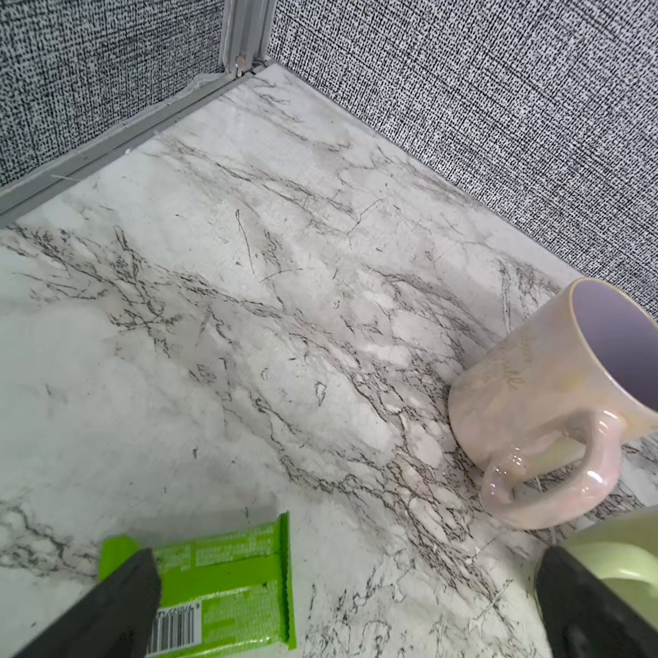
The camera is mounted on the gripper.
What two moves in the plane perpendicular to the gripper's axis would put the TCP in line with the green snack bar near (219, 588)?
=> left by 0.054m and down by 0.075m
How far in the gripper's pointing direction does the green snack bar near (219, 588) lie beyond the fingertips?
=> 0.047m
